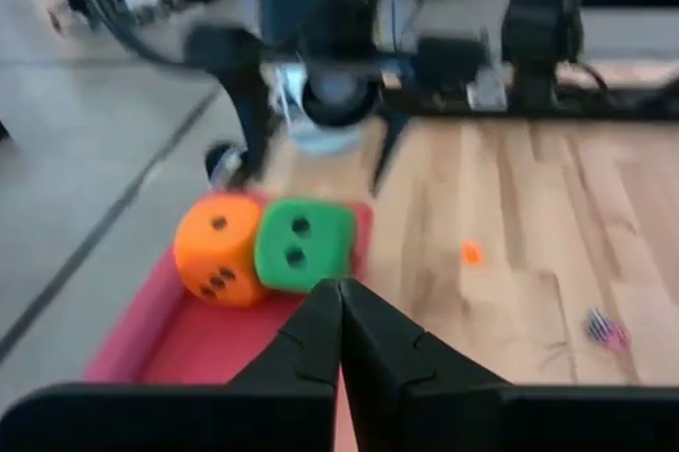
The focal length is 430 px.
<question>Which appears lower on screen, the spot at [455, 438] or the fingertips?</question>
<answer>the spot at [455, 438]</answer>
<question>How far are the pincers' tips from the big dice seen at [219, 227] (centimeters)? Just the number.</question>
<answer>30.6</answer>
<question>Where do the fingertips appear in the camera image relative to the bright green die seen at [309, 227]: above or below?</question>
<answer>below</answer>
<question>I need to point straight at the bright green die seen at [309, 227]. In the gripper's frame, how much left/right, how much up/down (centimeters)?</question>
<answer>0.2 to the left, 8.1 down</answer>
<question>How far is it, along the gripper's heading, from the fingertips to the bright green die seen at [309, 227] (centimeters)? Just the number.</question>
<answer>25.8</answer>
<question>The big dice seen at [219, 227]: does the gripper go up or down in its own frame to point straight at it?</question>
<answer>down</answer>
